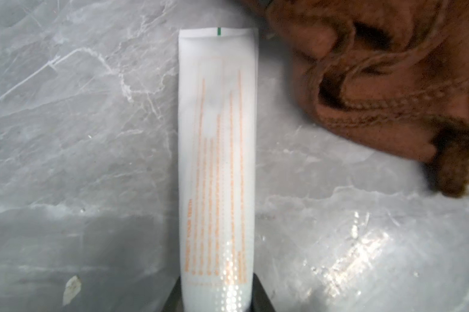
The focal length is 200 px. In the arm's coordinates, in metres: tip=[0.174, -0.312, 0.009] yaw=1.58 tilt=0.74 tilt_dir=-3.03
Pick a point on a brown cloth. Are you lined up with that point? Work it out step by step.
Brown cloth: at (406, 65)
Going straight down, the gripper lands at: (223, 283)
Offset right in the picture ~ 0.094 m
Offset up in the picture ~ 0.096 m
Picture right, in the arm's axes = (cos(yaw), sin(yaw)) = (cos(1.58), sin(1.58)) = (-0.009, 1.000)
Picture up, in the arm's axes = (-sin(yaw), cos(yaw)) = (-1.000, -0.009)
Move = offset right * picture right + offset up * picture up = 0.094 * (-0.009, 1.000) + 0.096 * (-1.000, -0.009) = (-0.097, 0.093) m
Target = tip + move = (0.174, -0.312) + (-0.097, 0.093) = (0.077, -0.219) m
Length of the move = sqrt((-0.097)**2 + 0.093**2) = 0.134 m
Lined up (within 0.02 m)? 0.134 >= 0.02, so no
